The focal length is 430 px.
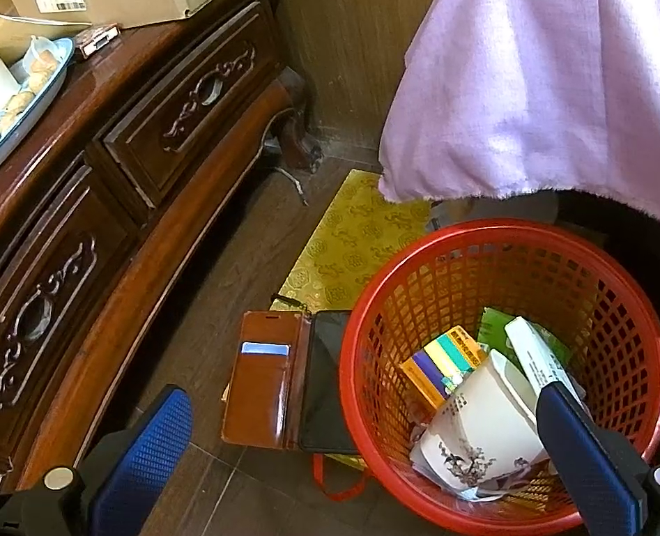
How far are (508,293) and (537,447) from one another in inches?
5.13

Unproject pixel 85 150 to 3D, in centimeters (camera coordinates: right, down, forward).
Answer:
(-25.1, -11.7, 37.5)

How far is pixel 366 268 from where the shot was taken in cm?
49.8

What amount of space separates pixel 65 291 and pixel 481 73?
425mm

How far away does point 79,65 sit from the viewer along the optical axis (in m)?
0.41

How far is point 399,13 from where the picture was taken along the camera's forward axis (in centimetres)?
54.3

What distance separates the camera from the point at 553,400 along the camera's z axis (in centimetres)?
9.8

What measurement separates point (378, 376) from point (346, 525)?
1.064 feet

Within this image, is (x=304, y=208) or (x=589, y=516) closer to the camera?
(x=589, y=516)

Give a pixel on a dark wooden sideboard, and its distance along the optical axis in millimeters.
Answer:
(37, 281), 353 millimeters

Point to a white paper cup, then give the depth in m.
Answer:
(479, 431), 0.255 m

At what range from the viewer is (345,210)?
54.6 centimetres

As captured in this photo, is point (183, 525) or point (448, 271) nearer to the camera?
point (448, 271)

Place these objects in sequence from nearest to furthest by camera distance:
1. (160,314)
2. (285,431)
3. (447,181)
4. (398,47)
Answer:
(447,181)
(285,431)
(398,47)
(160,314)

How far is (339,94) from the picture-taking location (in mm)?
731

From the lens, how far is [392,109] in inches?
12.50

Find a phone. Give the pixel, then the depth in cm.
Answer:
(288,379), 43.2 cm

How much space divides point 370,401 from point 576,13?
268 mm

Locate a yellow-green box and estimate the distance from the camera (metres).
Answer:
(444,358), 0.306 metres

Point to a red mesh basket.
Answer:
[636, 295]

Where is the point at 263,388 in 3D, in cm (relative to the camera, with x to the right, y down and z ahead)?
(-7.0, 12.4, 43.0)

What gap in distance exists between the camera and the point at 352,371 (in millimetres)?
245
